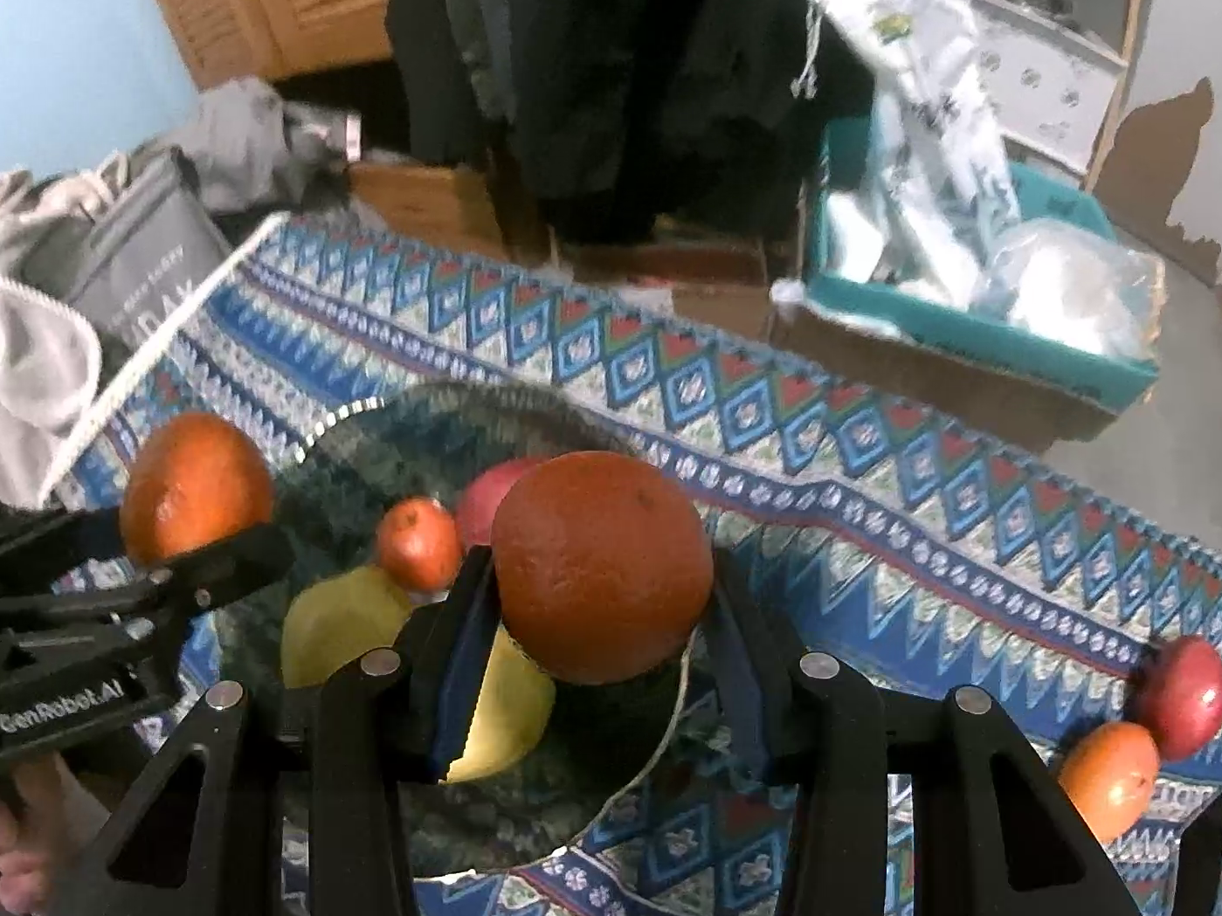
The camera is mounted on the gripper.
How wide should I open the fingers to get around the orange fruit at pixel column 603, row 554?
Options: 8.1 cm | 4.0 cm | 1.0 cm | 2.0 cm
4.0 cm
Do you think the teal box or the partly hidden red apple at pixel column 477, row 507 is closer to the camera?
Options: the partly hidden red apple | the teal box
the partly hidden red apple
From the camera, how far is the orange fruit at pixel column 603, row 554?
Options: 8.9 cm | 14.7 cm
8.9 cm
